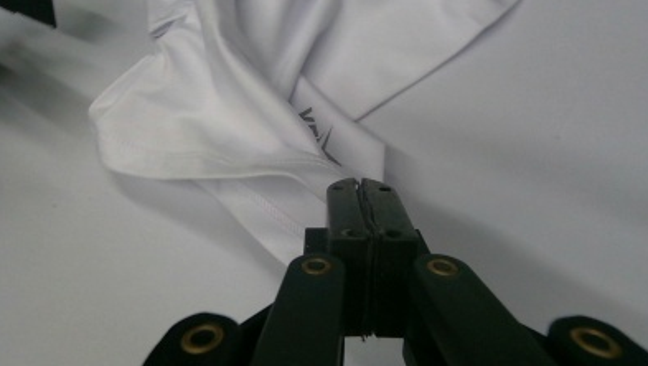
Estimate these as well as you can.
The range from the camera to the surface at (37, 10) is 8.4 in.
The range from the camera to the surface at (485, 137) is 6.0 in.
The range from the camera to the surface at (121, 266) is 6.5 in.
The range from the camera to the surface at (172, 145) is 6.5 in.
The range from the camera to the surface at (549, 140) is 5.7 in.
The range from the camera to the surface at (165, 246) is 6.5 in.
